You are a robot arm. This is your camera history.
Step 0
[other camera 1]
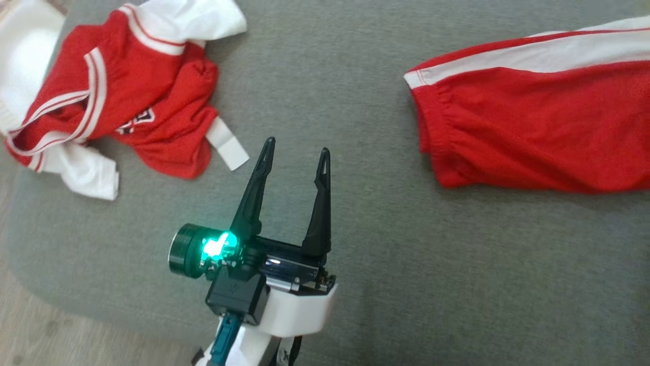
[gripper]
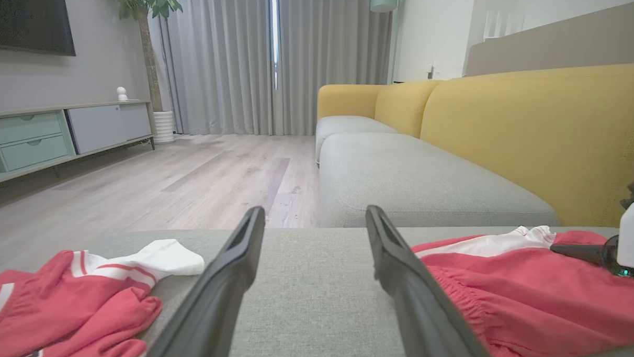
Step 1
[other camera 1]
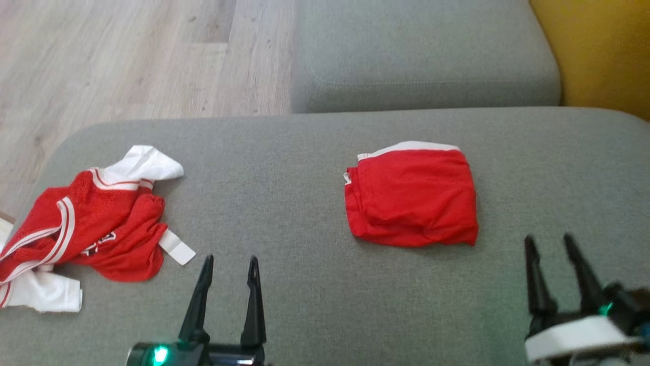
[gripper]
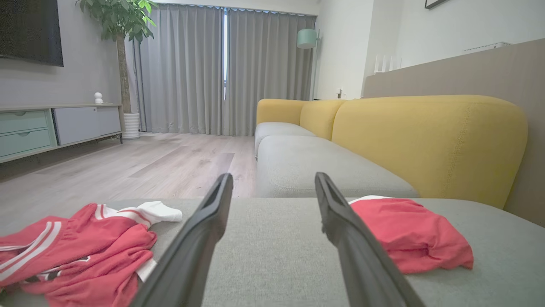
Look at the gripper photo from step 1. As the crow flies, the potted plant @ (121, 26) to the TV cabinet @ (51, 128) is 5.7 feet.
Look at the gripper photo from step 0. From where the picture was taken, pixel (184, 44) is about 10.9 feet away.
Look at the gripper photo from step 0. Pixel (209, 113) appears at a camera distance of 11.7 feet.
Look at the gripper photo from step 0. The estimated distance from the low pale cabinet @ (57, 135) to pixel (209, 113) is 6.8 feet.
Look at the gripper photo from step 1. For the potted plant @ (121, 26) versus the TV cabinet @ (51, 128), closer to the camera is the TV cabinet.
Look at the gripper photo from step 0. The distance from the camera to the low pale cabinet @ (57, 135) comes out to 5.2 feet.
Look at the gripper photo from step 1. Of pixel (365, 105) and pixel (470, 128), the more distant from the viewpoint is pixel (365, 105).
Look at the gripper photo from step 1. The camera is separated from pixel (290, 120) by 9.5 feet.
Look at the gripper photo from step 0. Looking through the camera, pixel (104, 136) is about 6.5 feet away.
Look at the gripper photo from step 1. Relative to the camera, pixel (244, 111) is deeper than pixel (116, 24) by 3.9 feet.
